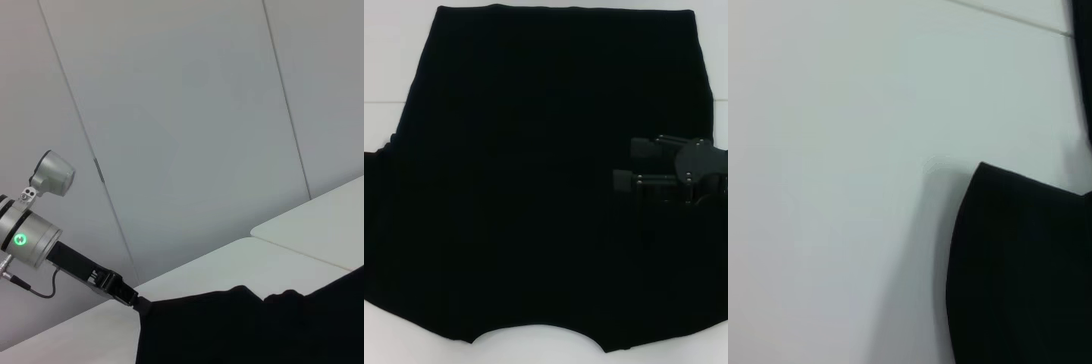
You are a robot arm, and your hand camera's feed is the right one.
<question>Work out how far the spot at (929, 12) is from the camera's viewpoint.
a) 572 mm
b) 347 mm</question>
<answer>b)</answer>
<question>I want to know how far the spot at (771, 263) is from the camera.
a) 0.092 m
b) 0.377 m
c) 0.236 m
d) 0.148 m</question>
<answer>c)</answer>
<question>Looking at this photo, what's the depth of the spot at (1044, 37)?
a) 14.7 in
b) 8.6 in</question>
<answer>a)</answer>
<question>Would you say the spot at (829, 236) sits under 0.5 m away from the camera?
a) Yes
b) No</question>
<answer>a)</answer>
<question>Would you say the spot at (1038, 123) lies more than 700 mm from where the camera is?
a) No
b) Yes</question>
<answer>a)</answer>
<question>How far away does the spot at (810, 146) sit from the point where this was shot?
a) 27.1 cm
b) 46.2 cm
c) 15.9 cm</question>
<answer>a)</answer>
